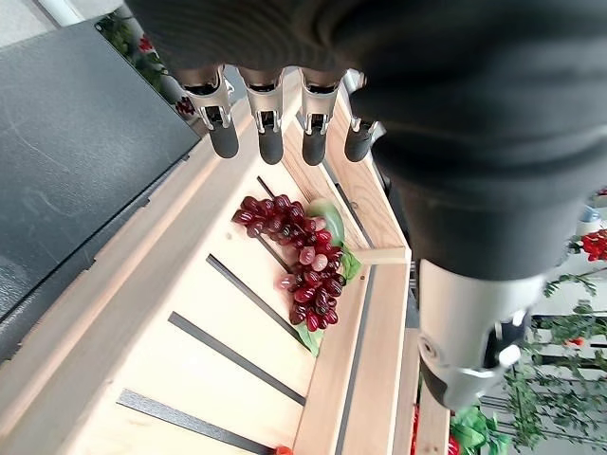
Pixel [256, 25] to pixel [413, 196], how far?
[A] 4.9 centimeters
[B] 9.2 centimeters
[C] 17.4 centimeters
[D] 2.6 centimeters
A
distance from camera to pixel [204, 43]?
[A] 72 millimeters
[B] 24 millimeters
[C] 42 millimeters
A
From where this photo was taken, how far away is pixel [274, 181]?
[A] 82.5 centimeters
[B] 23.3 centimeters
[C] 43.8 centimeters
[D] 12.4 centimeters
C
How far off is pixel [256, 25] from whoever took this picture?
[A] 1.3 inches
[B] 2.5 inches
B
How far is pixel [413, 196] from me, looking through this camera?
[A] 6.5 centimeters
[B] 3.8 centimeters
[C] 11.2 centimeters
A
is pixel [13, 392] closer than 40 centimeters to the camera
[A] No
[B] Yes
B
